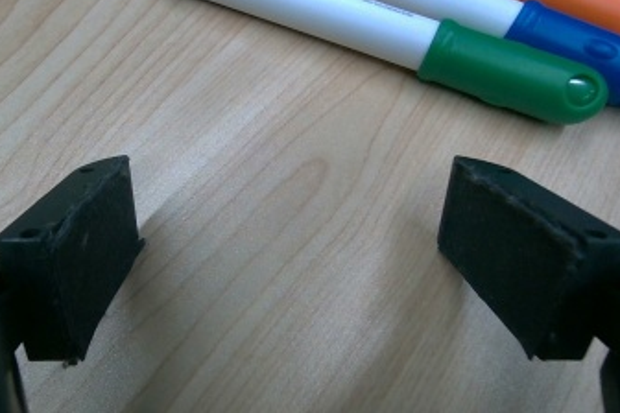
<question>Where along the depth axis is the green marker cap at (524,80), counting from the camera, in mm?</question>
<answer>It's roughly 107 mm from the lens.</answer>
